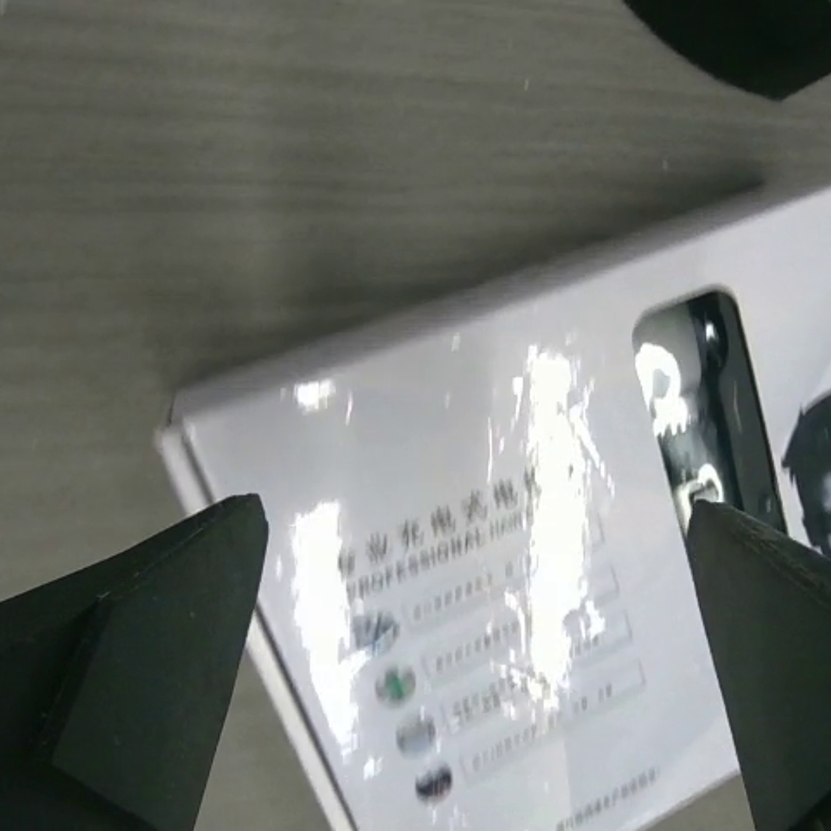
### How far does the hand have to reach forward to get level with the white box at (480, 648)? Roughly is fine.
~0.02 m

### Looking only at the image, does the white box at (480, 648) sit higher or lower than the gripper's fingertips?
lower

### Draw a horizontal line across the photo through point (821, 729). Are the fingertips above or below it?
above

